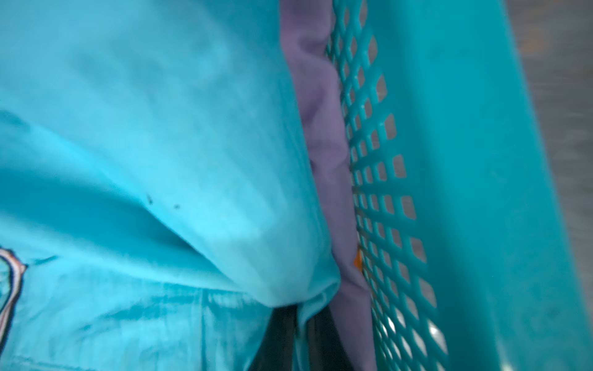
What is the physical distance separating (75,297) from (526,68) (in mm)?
257

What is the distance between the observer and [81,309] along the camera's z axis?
9.3cm

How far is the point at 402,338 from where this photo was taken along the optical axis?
0.304 ft

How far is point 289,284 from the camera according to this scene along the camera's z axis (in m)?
0.082

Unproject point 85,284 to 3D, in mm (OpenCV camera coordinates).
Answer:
(-94, 43, 93)

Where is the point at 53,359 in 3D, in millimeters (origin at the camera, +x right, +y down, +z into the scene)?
(-105, 71, 90)

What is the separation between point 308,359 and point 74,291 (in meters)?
0.107

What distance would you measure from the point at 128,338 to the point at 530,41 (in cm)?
25.4

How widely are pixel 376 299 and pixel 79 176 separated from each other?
151 mm

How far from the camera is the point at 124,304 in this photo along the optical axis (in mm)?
96

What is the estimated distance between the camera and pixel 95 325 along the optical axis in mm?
93

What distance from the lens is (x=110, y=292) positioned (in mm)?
95

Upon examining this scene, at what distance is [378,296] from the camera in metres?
0.113

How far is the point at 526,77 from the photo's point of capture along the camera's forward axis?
0.118m

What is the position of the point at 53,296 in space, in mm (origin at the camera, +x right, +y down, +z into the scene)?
(-108, 47, 92)

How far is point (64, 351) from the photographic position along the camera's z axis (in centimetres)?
9.1
